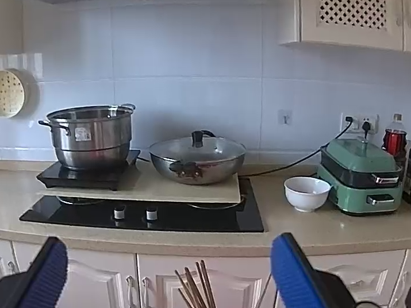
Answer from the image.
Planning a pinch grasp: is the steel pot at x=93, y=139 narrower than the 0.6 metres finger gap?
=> Yes
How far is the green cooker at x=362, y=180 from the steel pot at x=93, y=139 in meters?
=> 0.851 metres
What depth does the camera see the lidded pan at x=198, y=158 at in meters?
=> 1.110 metres
